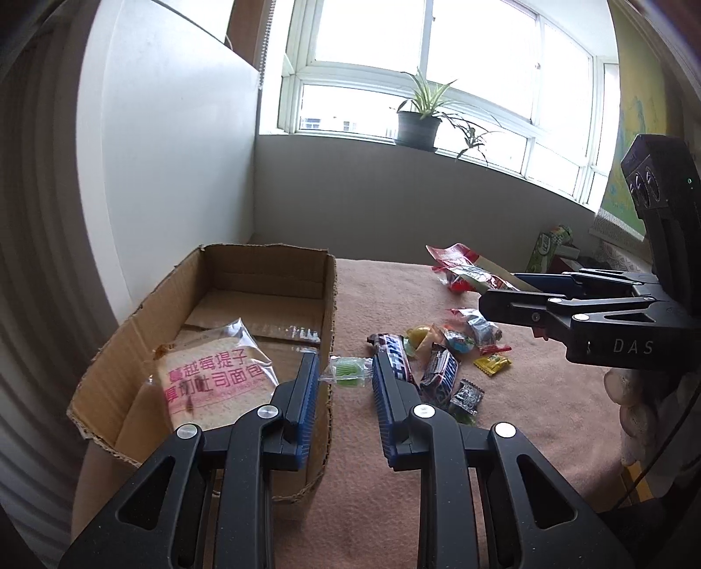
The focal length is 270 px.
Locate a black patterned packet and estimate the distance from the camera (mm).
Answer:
(469, 396), 205 mm

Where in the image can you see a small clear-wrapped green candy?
(346, 371)

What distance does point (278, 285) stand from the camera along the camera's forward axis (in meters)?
0.31

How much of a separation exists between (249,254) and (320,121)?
1.34m

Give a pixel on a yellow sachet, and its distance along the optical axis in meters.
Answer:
(492, 363), 0.251 meters

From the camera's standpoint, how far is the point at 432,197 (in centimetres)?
80.1

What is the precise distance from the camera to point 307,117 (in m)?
1.27

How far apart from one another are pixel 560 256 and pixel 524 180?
337 millimetres

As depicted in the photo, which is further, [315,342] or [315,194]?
[315,194]

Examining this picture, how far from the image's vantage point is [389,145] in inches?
27.94

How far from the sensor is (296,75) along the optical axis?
107.8 centimetres

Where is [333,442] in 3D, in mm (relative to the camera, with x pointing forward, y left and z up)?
(174, 9, -110)

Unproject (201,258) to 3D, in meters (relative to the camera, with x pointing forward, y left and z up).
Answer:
(0.287, 0.171, 0.039)

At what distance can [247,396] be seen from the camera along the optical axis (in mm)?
153

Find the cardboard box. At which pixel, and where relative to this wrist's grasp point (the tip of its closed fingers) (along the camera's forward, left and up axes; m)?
[197, 288], offset (0.149, 0.172, 0.038)

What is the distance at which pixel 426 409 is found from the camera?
7.7 cm

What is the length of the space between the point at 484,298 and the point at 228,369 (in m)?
0.17

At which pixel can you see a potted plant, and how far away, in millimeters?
(418, 122), 678 millimeters

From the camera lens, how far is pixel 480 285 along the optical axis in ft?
0.47

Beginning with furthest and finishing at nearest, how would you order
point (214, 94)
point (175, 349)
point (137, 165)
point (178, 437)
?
1. point (214, 94)
2. point (137, 165)
3. point (175, 349)
4. point (178, 437)

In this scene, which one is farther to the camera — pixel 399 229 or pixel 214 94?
pixel 399 229

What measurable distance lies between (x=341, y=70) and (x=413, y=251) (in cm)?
109.5
